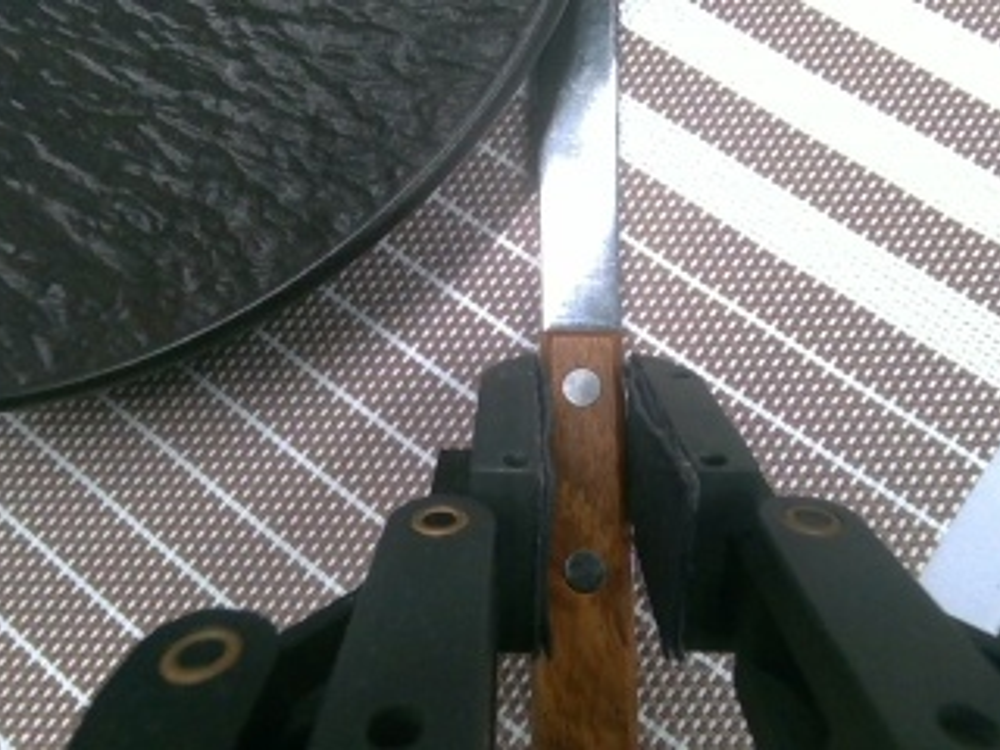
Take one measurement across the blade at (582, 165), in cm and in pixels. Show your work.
True size ≈ 1.2 cm
Edge pixels: (543, 166), (615, 165)
Size in the image = √((615 - 543)² + (166 - 165)²) = 72 px
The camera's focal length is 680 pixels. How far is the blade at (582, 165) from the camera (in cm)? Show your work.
Depth = focal length × true size / size in the image = 680 × 1.2 / 72 = 11.3 cm
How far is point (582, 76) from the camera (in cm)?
10.7
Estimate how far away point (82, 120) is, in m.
0.116
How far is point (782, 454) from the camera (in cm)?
10.9
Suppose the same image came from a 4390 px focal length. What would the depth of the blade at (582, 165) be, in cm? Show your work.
Depth = focal length × true size / size in the image = 4390 × 1.2 / 72 = 73.2 cm
